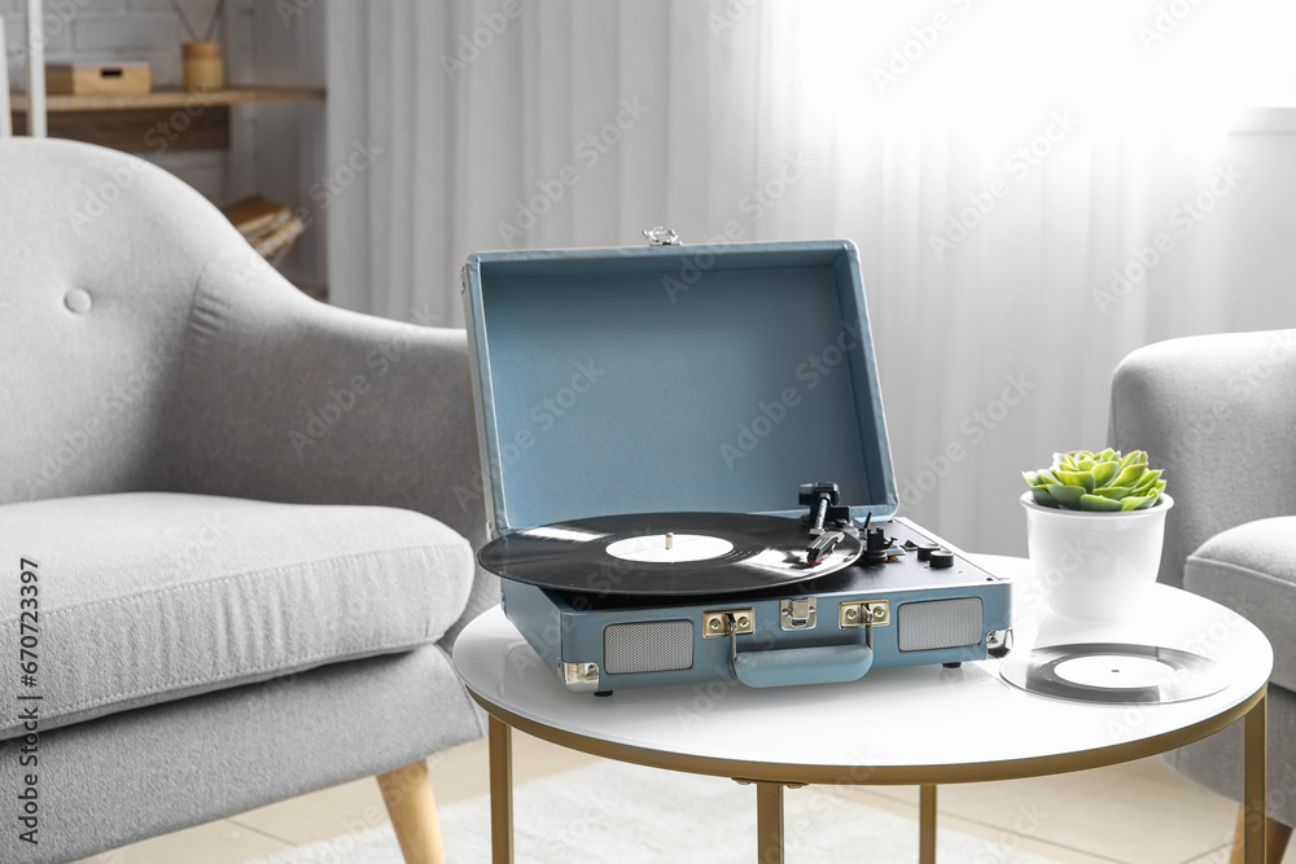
The white ceramic pot seen at (1094, 557) less wide than 0.2 meters? (Y/N)
=> Y
From the camera, how far is the table top seen at (888, 705) in meters? A rough figure will do. Number only.
=> 1.7
So which is larger, the vinyl record on platter seen at (664, 555) or else the table top seen at (888, 705)?
=> table top
what's the real distance the table top seen at (888, 705) to the white ceramic pot seen at (1094, 557)
I need it in meters. A rough figure will do. Number only.
=> 0.3
Distance of the vinyl record on platter seen at (664, 555) from the lens in meters? A rough figure will do. Number only.
=> 1.8
